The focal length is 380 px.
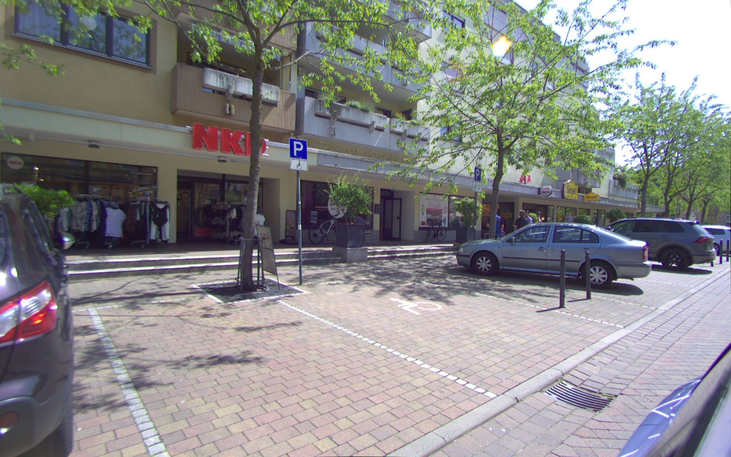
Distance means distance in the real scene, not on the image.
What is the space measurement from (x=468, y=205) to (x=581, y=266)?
23.9 ft

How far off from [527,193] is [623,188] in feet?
70.3

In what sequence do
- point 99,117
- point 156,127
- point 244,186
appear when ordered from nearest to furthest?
1. point 99,117
2. point 156,127
3. point 244,186

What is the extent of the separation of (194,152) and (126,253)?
3154mm

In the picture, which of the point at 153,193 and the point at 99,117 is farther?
the point at 153,193

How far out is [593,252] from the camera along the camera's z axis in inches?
341

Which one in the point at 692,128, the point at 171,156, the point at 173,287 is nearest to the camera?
the point at 173,287

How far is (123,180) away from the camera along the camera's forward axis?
19664 mm

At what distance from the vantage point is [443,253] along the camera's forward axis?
14330 mm

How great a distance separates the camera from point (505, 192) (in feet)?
72.5

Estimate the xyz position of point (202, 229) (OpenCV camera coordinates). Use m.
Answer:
(-5.60, 0.20, 13.41)

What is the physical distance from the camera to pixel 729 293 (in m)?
8.54

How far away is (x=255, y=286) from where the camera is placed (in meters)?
7.47

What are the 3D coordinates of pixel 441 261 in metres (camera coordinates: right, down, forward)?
(2.69, 1.17, 12.49)

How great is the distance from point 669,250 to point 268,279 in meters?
12.6

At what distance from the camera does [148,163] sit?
11008 millimetres

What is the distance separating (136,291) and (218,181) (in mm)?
7756

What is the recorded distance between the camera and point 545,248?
9.13 meters

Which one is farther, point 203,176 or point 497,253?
point 203,176

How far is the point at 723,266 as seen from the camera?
13.0 meters

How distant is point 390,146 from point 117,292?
11.9 meters

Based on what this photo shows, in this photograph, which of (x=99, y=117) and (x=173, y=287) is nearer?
(x=173, y=287)

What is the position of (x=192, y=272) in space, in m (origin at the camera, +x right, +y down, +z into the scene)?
(-3.82, 1.05, 8.57)
